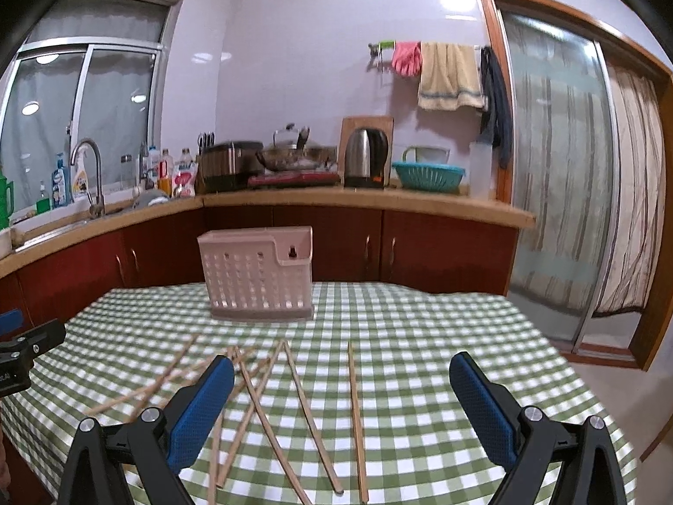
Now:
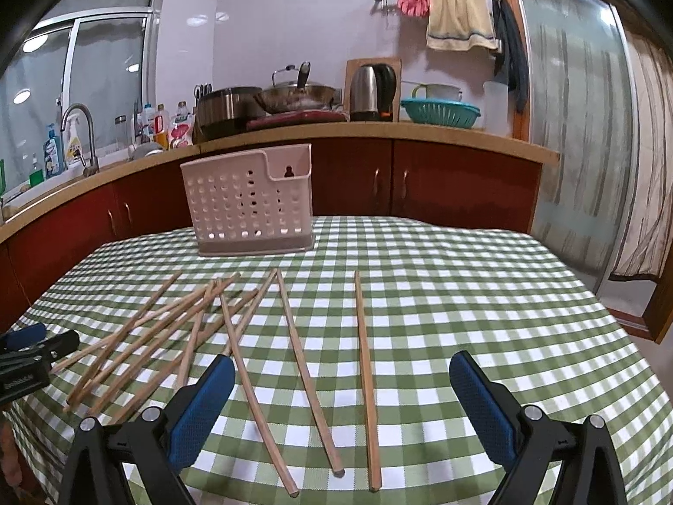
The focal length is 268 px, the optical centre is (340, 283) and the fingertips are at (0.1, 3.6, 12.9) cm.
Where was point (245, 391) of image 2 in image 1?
[269, 439]
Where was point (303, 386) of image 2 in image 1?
[312, 435]
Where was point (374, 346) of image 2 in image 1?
[363, 406]
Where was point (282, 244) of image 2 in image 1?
[286, 315]
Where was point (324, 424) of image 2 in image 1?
[329, 461]
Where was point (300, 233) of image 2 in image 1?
[302, 307]
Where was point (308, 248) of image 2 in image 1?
[309, 319]
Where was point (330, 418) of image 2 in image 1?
[332, 457]
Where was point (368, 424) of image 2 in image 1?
[359, 461]
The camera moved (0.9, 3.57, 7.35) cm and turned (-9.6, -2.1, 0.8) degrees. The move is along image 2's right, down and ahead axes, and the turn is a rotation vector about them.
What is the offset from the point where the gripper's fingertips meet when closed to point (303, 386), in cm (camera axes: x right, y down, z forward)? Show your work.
Match in image 1: (312, 435)
Lens distortion: too large to triangulate
Depth by eye: about 17.9 cm
Right of the camera: about -2.6 cm
Down from the camera: about 7.3 cm
From the fingertips = (right, down, depth) - fingertips = (-2.6, 7.3, 17.9) - (0.1, 3.6, 12.9) = (-2.7, 3.7, 5.0) cm
Is that point where the fingertips would close? no
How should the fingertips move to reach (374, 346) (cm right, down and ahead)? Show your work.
Match in image 1: (363, 406)
Lens distortion: small
Without the rotation = (363, 406) rotated by (9.6, 2.1, -0.8) degrees = (373, 355)
Shift in y = 355 - 346 = 9 px, too small to triangulate
Depth by eye: about 21.3 cm
Right of the camera = (x - centre x) * depth / focal length = (374 - 340) * 21.3 / 268 = 2.7 cm
Down from the camera = (y - centre y) * depth / focal length = (346 - 283) * 21.3 / 268 = 5.0 cm
From the fingertips = (right, down, depth) - fingertips = (2.7, 5.0, 21.3) - (0.1, 3.6, 12.9) = (2.6, 1.4, 8.4) cm
Is that point where the fingertips would close? no
